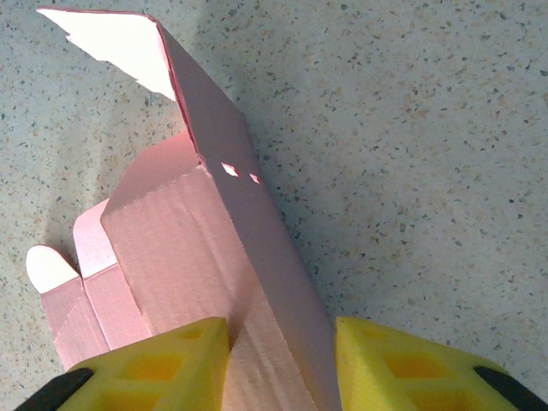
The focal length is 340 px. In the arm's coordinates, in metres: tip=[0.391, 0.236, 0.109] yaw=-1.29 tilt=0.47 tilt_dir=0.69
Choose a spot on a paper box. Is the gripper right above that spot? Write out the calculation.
Paper box: pixel (187, 244)
Spot straight below the gripper: (280, 333)
Offset right in the picture ≈ -0.026 m
Offset up in the picture ≈ 0.025 m
Picture right, in the arm's axes = (cos(yaw), sin(yaw)) = (cos(-1.29), sin(-1.29)) = (0.277, -0.961)
Picture up, in the arm's axes = (-sin(yaw), cos(yaw)) = (0.961, 0.277)
Move = offset right × picture right + offset up × picture up = -0.026 × (0.277, -0.961) + 0.025 × (0.961, 0.277) = (0.017, 0.032) m
Goal = tip + move = (0.391, 0.236) + (0.017, 0.032) = (0.408, 0.268) m
Distance to move = √(0.017² + 0.032²) = 0.036 m
Lined up (within 0.02 m)? 0.036 ≥ 0.02, so no
